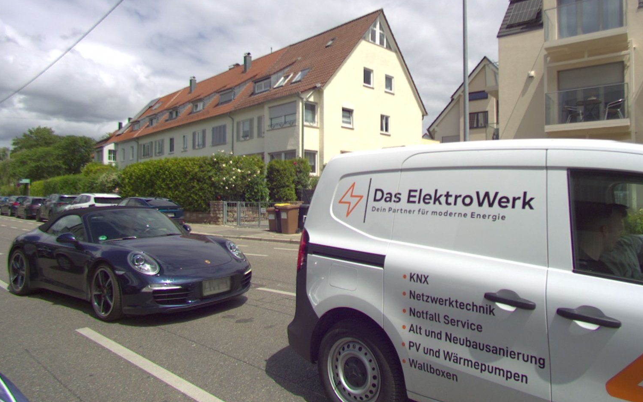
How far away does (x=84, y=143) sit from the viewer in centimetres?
4829

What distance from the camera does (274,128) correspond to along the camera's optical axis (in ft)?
89.3

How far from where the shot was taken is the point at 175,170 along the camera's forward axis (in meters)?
22.5

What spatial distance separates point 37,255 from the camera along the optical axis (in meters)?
6.23

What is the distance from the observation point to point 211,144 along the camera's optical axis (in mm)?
36072

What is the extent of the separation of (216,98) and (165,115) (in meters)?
10.4

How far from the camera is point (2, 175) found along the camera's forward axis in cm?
5513

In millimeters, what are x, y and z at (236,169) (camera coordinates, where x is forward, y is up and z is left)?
(20678, 1461, 4061)

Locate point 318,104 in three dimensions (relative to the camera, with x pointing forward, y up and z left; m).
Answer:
(26.08, 5.81, 0.19)

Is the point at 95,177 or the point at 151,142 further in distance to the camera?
the point at 151,142

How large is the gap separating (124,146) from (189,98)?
35.4 feet

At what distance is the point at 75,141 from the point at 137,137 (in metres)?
6.74

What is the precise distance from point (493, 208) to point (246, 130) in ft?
103

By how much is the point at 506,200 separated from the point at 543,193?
185 mm

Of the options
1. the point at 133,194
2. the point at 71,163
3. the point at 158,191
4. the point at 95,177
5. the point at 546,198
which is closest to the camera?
the point at 546,198

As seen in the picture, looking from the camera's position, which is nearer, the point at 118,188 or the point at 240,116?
the point at 118,188

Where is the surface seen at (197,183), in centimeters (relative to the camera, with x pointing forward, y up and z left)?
(2113, 83, 602)

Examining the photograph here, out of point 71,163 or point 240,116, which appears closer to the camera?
point 240,116

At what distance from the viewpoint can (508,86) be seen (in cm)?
1568

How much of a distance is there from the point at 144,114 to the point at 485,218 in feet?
195

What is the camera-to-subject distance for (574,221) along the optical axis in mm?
1973

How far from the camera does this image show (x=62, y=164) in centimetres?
4782

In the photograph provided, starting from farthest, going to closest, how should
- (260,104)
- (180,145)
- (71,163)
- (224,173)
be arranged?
(71,163), (180,145), (260,104), (224,173)
